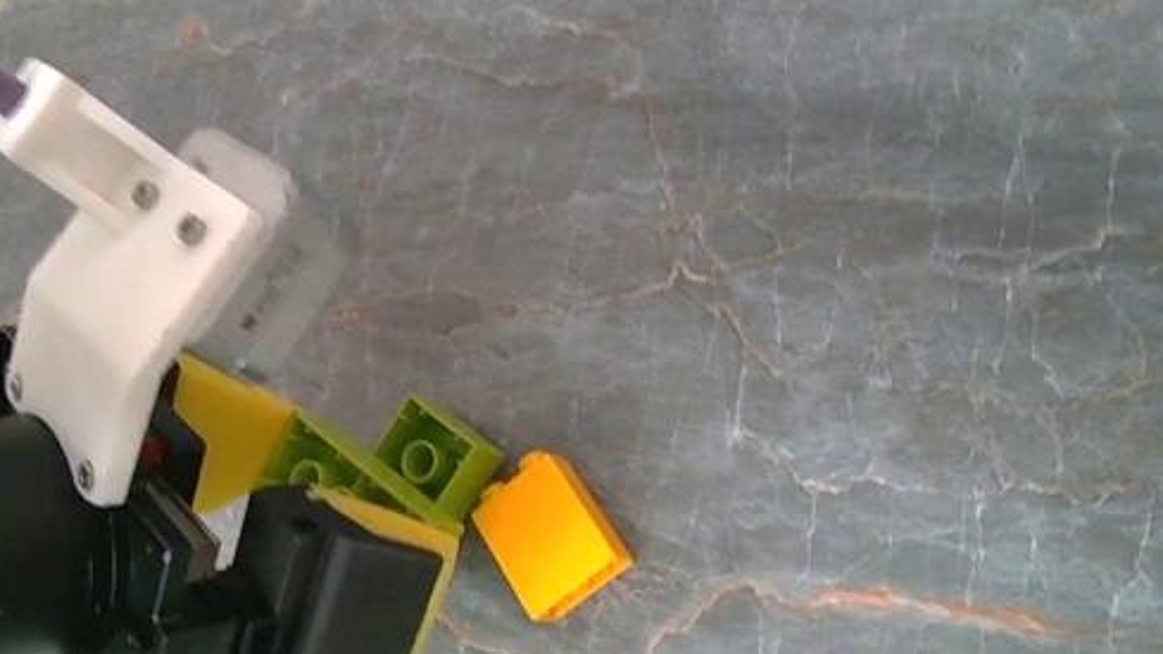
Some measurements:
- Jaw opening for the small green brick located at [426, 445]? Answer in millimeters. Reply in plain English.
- A grasp on the small green brick located at [426, 445] requires a jaw opening of about 25 mm.
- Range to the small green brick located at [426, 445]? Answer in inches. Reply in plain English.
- From the viewpoint of this photo, the small green brick located at [426, 445] is 11.5 in away.
